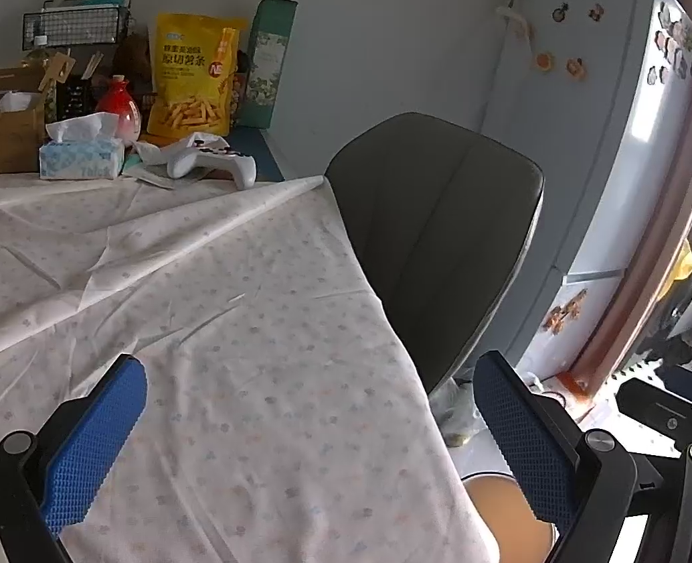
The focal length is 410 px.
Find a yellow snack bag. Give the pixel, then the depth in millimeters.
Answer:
(195, 81), 763 millimeters

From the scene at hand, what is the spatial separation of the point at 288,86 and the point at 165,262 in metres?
0.80

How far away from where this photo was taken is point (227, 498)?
246mm

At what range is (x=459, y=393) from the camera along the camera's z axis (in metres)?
1.17

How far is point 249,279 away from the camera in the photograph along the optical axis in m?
0.46

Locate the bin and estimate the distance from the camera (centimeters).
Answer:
(506,523), 67.8 centimeters

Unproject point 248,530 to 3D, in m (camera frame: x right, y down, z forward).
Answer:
(-0.059, 0.166, 0.231)

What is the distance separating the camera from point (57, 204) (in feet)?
1.56

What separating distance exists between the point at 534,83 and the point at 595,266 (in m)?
0.58

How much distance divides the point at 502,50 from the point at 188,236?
1191 mm

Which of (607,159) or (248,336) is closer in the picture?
(248,336)

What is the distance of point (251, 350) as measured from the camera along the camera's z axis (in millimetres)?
372

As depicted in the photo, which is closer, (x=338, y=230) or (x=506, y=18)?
(x=338, y=230)

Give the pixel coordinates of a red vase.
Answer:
(126, 112)

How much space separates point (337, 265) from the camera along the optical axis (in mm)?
534

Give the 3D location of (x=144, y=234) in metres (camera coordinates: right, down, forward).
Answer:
(-0.244, -0.054, 0.457)

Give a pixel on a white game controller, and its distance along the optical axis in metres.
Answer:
[215, 165], 0.646 metres

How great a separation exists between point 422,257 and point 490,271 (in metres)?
0.18

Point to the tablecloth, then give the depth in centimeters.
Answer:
(175, 295), 40.2 centimeters

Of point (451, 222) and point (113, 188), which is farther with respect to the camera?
point (451, 222)

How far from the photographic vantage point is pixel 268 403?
0.33 meters

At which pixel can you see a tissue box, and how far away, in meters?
(82,151), 0.528 meters

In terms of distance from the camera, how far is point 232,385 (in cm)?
33.1
